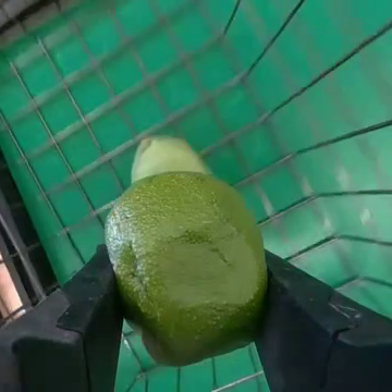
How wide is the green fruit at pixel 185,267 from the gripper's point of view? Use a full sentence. The real width of the green fruit at pixel 185,267 is roughly 3.6 centimetres.
